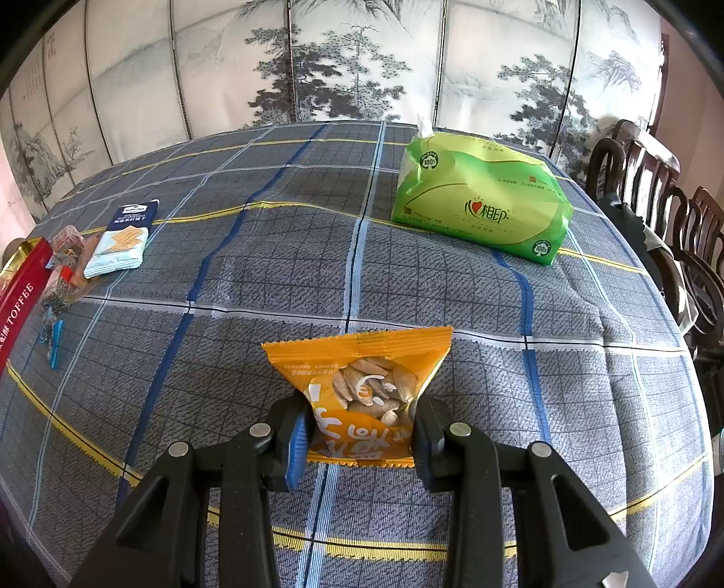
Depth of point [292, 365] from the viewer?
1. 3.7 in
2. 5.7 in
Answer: 1.
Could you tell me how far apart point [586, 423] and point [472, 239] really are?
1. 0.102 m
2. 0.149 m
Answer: 2.
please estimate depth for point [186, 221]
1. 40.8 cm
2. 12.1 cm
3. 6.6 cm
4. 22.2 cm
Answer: 4.
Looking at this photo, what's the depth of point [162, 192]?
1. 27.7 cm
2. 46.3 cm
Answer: 1.
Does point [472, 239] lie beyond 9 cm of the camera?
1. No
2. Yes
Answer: 2.
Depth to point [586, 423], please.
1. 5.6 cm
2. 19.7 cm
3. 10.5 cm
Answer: 3.
